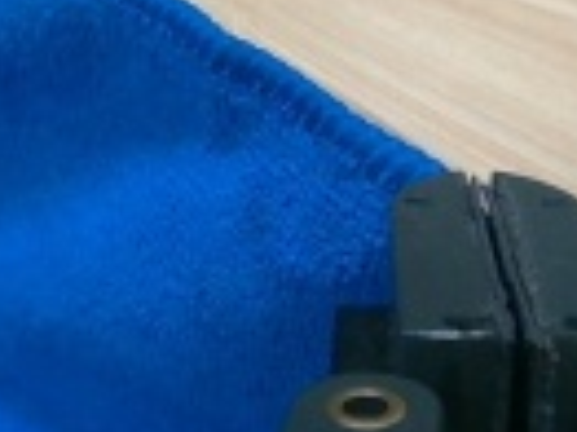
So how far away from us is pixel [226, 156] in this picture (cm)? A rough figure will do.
It's about 16cm away.
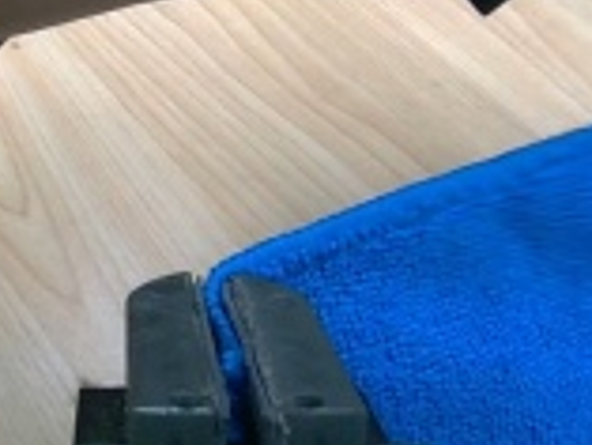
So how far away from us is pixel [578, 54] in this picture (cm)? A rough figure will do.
It's about 36cm away.
